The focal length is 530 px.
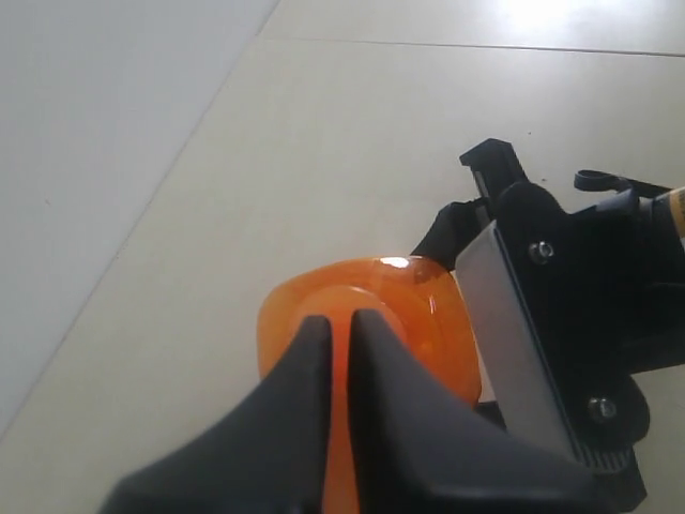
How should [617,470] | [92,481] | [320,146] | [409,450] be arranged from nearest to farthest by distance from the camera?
1. [409,450]
2. [617,470]
3. [92,481]
4. [320,146]

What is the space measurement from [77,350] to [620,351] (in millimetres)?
401

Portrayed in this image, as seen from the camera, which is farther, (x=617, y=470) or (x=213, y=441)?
(x=617, y=470)

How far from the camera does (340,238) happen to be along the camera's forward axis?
46.1cm

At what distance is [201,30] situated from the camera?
57.3cm

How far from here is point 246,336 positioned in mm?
414

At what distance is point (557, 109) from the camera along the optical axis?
1.685 ft

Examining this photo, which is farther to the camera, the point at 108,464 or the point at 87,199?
the point at 87,199

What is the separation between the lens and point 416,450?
0.203ft

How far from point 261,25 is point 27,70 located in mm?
348

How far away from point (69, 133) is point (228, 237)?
152mm

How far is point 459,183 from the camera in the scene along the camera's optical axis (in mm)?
478

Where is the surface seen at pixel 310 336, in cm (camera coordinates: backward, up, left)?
(-10.2, -2.0, 0.6)

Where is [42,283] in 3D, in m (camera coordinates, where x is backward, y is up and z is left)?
(-0.427, -0.040, 0.239)

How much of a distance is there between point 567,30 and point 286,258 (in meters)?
0.402

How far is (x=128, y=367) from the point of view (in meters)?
0.413

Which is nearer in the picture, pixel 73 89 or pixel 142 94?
pixel 73 89

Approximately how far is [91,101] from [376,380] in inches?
17.16

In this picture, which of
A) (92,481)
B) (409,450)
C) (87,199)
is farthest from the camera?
(87,199)

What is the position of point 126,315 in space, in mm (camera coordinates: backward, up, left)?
(-441, -68, 177)

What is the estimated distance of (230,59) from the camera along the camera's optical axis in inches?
24.74

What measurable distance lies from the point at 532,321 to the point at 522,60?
1.537ft

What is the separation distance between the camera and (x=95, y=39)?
0.437m
